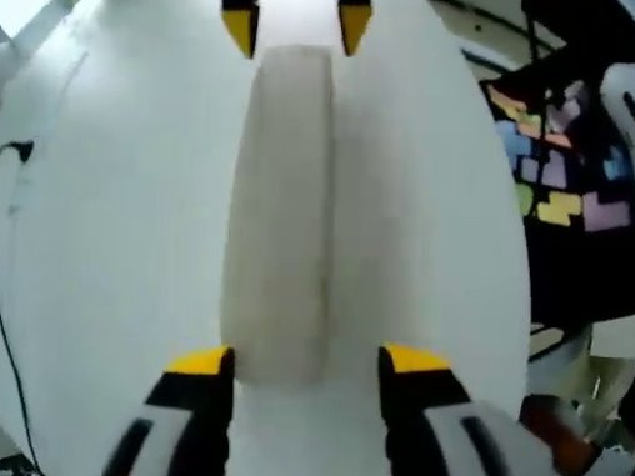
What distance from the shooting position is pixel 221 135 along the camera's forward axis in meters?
0.180

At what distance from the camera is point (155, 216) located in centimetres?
16.6

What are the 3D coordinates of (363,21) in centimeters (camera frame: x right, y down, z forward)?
(3.1, -13.8, 12.3)

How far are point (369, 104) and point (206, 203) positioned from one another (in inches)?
5.74

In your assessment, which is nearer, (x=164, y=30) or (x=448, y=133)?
(x=448, y=133)

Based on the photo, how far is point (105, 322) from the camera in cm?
14.7

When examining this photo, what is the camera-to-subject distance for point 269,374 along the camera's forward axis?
4.88 inches

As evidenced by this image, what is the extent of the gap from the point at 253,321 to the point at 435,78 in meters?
0.255

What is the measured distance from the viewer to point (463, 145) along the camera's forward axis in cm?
18.1

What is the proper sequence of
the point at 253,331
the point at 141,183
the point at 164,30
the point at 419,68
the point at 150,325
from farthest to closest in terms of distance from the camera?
1. the point at 164,30
2. the point at 419,68
3. the point at 141,183
4. the point at 150,325
5. the point at 253,331

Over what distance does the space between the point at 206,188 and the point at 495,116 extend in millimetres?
303

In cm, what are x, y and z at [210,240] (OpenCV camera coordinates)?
(-7.1, 0.2, 16.3)

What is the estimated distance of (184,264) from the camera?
0.159m

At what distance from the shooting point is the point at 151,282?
156 millimetres

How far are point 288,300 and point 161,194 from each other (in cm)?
12.6

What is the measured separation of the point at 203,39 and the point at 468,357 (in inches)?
15.44

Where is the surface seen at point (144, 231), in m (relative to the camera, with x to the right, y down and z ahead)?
(-0.128, -0.004, 0.163)

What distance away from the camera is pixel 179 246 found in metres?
0.162

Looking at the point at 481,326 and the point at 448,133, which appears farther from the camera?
the point at 448,133

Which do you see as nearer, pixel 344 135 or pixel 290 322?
pixel 290 322

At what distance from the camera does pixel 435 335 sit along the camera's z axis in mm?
151

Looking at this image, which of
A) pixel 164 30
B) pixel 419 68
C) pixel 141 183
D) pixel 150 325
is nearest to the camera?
pixel 150 325

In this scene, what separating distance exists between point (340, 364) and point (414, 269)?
0.249 feet
